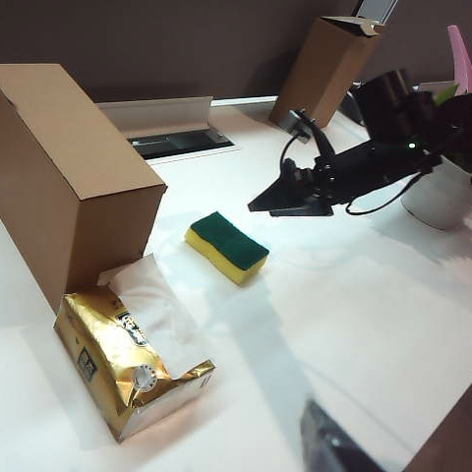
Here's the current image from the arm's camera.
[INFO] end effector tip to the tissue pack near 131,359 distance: 31.3 centimeters.
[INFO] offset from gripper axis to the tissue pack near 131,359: 2.8 centimeters to the left, then 21.0 centimeters down.
